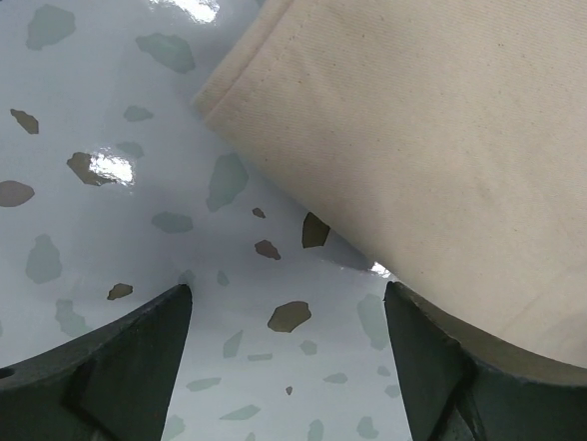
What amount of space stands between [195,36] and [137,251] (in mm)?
76

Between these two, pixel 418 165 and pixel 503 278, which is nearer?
pixel 418 165

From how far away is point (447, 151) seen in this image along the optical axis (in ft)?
0.462

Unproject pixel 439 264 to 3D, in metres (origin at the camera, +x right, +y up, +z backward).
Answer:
(0.061, -0.018, -0.160)

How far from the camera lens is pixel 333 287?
160 millimetres

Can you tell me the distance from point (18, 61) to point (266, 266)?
3.98 inches

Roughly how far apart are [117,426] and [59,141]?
0.286 ft

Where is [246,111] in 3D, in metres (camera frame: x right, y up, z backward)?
(-0.015, 0.036, -0.128)

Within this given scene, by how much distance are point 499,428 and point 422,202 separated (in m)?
0.096

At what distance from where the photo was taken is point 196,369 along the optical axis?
16.8 centimetres

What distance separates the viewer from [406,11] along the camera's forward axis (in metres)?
0.122

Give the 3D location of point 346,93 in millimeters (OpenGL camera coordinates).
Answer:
(18, 42, -130)

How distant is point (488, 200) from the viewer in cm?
15.1

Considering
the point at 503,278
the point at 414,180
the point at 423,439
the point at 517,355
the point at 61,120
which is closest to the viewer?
the point at 517,355

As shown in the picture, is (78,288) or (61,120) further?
(78,288)

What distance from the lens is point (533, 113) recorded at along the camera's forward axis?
140 millimetres

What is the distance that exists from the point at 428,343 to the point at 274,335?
0.274 feet

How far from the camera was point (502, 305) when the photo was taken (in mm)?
174

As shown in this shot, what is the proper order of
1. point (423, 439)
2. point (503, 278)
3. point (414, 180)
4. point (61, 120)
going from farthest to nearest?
point (503, 278)
point (414, 180)
point (61, 120)
point (423, 439)

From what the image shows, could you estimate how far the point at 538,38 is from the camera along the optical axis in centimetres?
13.0

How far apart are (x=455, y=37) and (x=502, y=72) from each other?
22 mm

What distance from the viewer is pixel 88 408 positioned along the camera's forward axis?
78 mm

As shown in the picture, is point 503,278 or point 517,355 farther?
point 503,278
